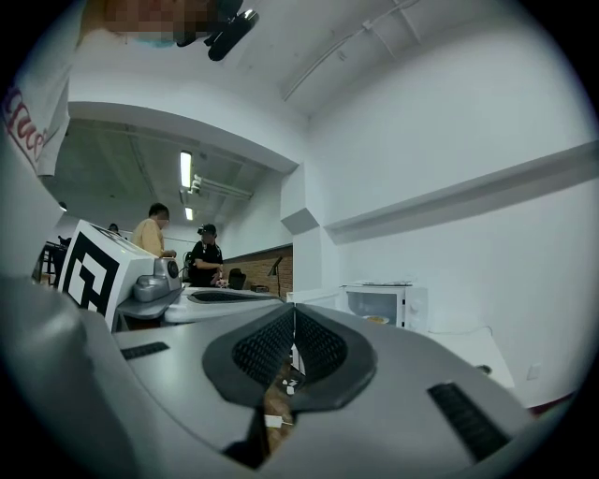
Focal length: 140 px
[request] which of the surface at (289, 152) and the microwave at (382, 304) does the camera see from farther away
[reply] The surface at (289, 152)
